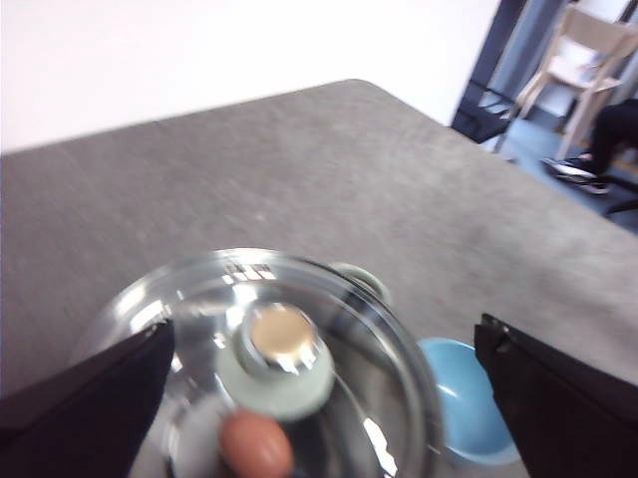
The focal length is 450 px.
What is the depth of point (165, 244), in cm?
55.4
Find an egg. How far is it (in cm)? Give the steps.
Location: (256, 446)
Endpoints: (220, 444), (290, 444)
Span in pixels = 290 - 220 = 70 px
Real span: about 5.0 cm
Depth = focal length * real span / span in pixels = 450 * 5.0 / 70 = 32.1 cm
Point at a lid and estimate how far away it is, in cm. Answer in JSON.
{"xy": [200, 300], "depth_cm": 36.0}
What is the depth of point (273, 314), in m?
0.278
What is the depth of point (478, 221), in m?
0.738
